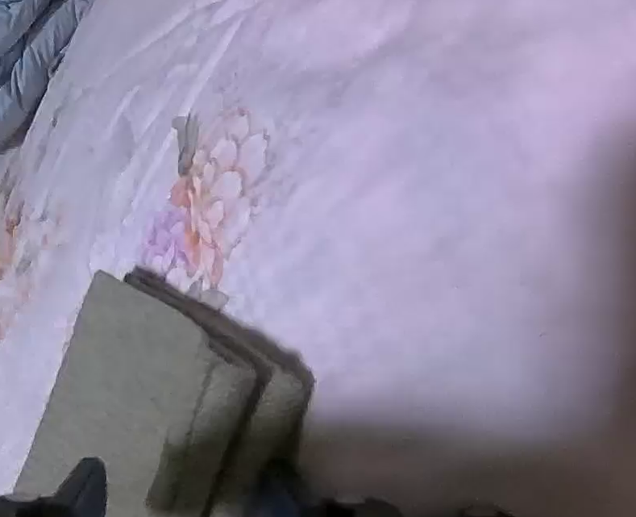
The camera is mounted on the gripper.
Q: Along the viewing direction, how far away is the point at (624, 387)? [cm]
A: 9.4 centimetres
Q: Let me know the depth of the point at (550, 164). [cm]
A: 12.1 centimetres
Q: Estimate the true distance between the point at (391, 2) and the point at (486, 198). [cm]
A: 8.7 centimetres
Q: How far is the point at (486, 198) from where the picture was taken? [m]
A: 0.131 metres
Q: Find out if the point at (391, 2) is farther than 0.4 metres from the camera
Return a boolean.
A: false
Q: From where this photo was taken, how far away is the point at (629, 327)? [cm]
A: 9.7 centimetres
